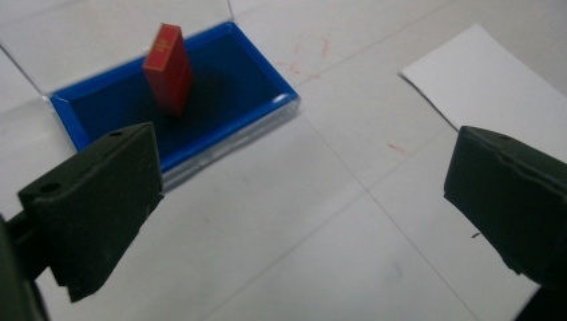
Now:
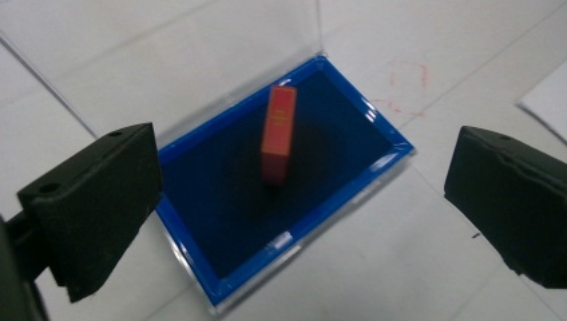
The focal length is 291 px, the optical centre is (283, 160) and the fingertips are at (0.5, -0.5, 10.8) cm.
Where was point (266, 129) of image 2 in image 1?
[149, 53]
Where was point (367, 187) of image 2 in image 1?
[253, 123]
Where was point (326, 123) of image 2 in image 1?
[228, 73]
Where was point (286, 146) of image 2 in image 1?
[163, 64]
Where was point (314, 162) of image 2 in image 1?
[212, 101]
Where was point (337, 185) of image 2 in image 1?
[227, 119]
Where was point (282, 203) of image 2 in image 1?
[178, 130]
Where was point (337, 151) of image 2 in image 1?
[233, 94]
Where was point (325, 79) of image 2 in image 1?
[233, 41]
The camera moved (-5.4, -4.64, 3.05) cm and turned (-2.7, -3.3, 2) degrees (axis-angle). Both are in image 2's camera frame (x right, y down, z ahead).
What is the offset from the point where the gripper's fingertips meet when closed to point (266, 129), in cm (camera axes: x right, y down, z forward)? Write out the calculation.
In image 1: (149, 53)
Lens distortion: small
With the camera's turn undone = (149, 53) rotated by (2.7, 3.3, -2) degrees = (163, 45)
Disparity in x = 163 - 266 = -103 px
Pixels from centre = 163 - 283 = -120 px
Depth = (focal length × move right - pixels from centre × move ahead) / disparity = (291 × (-5.4) - (-120) × 3.05) / (-103) = (-1571.4 - (-366)) / (-103) = -1205.4 / (-103) = 11.7 cm
Right of the camera = (x - centre x) × depth / focal length = (266 - 283) × 11.7 / 291 = -0.7 cm
Down from the camera = (y - centre y) × depth / focal length = (129 - 160) × 11.7 / 291 = -1.2 cm
Offset = (right, down, depth) - fingertips = (-0.7, -1.2, 11.7) - (0.5, -0.5, 10.8) = (-1.2, -0.7, 0.9) cm
Would closing now pinch that exact spot? maybe
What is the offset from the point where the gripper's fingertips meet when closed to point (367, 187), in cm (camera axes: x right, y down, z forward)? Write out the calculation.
In image 1: (253, 123)
Lens distortion: small
With the camera's turn undone = (253, 123) rotated by (2.7, 3.3, -2) degrees = (268, 110)
Disparity in x = 268 - 367 = -99 px
Pixels from centre = 268 - 283 = -15 px
Depth = (focal length × move right - pixels from centre × move ahead) / disparity = (291 × (-5.4) - (-15) × 3.05) / (-99) = (-1571.4 - (-45.75)) / (-99) = -1525.65 / (-99) = 15.4 cm
Right of the camera = (x - centre x) × depth / focal length = (367 - 283) × 15.4 / 291 = 4.4 cm
Down from the camera = (y - centre y) × depth / focal length = (187 - 160) × 15.4 / 291 = 1.4 cm
Offset = (right, down, depth) - fingertips = (4.4, 1.4, 15.4) - (0.5, -0.5, 10.8) = (3.9, 1.9, 4.6) cm
Would closing now pinch that exact spot? no
